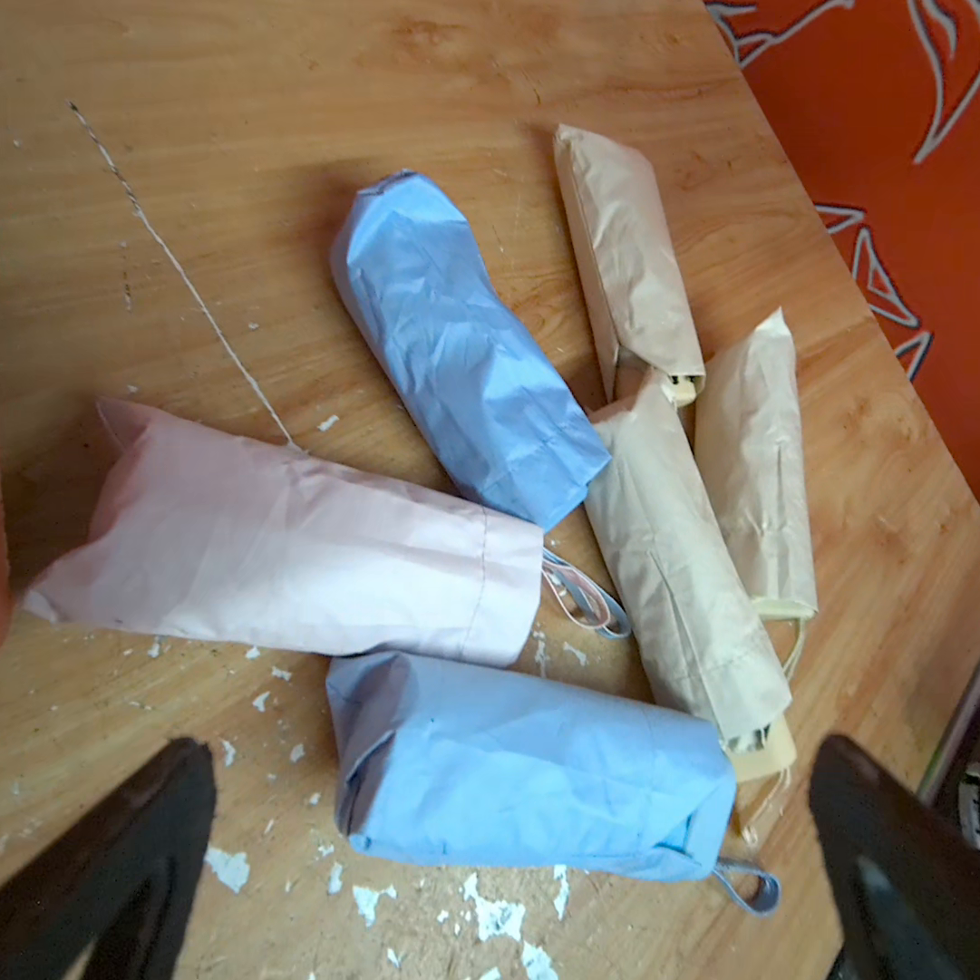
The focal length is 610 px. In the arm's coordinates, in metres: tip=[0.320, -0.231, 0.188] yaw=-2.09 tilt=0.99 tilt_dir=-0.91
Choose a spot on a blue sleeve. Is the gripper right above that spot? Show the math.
Blue sleeve: at (524, 771)
Spot straight below the gripper: (282, 734)
Gap right in the image ≈ 0.073 m
Gap up in the image ≈ -0.011 m
Image right, in the arm's axes = (cos(yaw), sin(yaw)) = (cos(-2.09), sin(-2.09)) = (-0.496, -0.868)
Image up, in the arm's axes = (-sin(yaw), cos(yaw)) = (0.868, -0.496)
Move = gap right × image right + gap up × image up = 0.073 × (-0.496, -0.868) + (-0.011) × (0.868, -0.496) = (-0.046, -0.058) m
New position = tip + move = (0.320, -0.231) + (-0.046, -0.058) = (0.274, -0.289) m
Distance to move = √((-0.046)² + (-0.058)²) = 0.074 m
Lined up (within 0.02 m)? 0.074 ≥ 0.02, so no
